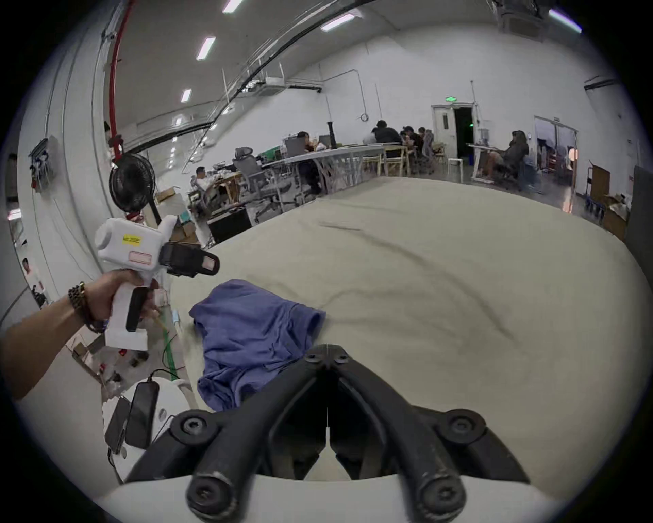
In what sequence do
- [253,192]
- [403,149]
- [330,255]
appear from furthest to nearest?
[403,149], [253,192], [330,255]

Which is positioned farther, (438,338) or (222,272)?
(222,272)

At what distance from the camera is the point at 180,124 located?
528.0 centimetres

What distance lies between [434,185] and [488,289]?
907 millimetres

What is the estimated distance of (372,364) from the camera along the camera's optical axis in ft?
0.756

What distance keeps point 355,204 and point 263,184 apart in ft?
6.659

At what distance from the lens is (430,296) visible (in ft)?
1.007

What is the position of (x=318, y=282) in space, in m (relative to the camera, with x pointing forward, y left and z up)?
(0.402, 0.017, -0.043)

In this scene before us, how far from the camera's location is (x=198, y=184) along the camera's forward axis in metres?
2.922

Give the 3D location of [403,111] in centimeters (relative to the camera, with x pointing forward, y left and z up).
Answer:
(506.6, -270.1, 521.4)

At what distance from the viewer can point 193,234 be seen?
7.617 ft

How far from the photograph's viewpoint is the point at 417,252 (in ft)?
1.394

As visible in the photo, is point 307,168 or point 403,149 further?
point 403,149

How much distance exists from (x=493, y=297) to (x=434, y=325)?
141 millimetres

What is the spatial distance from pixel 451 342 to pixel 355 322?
152mm

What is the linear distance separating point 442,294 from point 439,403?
194 millimetres

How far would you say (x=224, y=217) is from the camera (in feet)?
4.955

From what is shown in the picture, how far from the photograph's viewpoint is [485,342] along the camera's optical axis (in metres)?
0.203

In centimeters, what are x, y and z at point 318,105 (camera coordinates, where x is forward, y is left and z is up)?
(697.1, 36.2, 715.9)

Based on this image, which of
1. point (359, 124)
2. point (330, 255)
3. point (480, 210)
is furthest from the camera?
point (359, 124)

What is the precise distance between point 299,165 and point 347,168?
151.0 centimetres

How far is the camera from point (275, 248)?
580 millimetres
